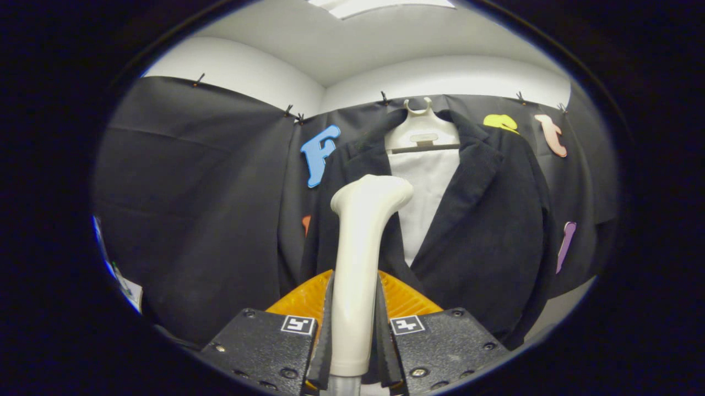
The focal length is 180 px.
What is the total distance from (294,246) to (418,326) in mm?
804

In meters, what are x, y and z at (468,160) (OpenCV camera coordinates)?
(0.148, -0.060, 0.199)

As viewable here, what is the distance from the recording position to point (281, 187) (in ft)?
2.840

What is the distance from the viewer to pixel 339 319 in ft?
0.274

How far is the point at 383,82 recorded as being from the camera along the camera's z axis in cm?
144.6

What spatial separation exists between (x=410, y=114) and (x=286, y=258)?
2.673 feet

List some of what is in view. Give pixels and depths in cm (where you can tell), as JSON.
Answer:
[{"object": "garment steamer", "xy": [361, 247], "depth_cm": 12.1}, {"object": "dark woollen jacket", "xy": [484, 220], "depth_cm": 18.2}, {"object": "pale plastic hanger", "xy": [421, 132]}]

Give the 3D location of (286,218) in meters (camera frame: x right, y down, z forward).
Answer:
(-0.345, 0.104, 0.812)

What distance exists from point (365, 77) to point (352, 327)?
7.626 feet

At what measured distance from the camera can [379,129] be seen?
292mm

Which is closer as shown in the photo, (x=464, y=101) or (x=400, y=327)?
(x=400, y=327)

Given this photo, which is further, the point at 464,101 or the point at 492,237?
the point at 464,101

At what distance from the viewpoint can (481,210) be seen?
186 mm

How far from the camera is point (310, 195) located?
84.5 cm

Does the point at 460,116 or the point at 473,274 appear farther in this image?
the point at 460,116

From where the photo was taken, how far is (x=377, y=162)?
263 mm

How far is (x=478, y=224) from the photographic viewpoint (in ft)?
0.603

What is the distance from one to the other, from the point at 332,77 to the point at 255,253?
2.363 m
